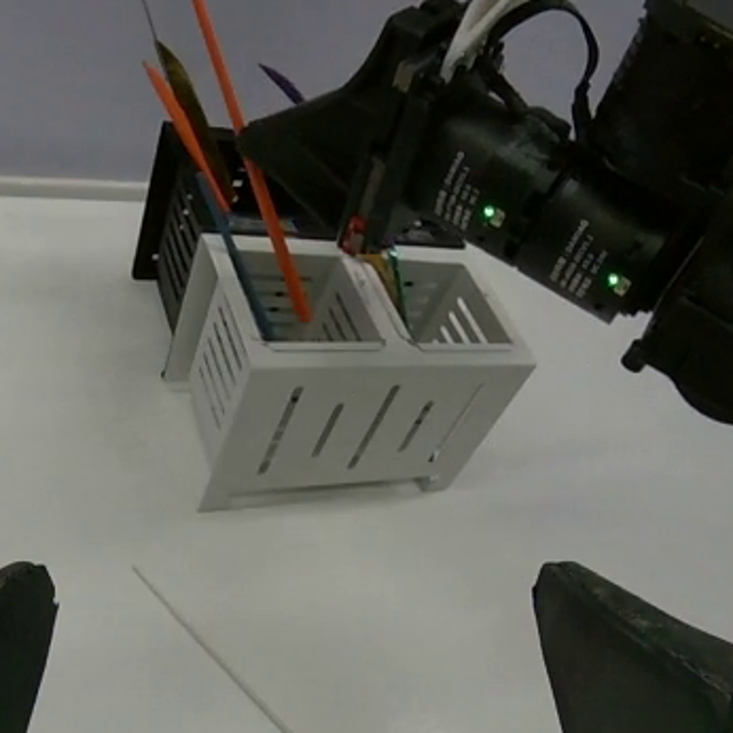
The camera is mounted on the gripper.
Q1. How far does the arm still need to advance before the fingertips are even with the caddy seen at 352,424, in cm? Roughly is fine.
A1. Approx. 26 cm.

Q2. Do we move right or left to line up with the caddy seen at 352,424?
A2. Right.

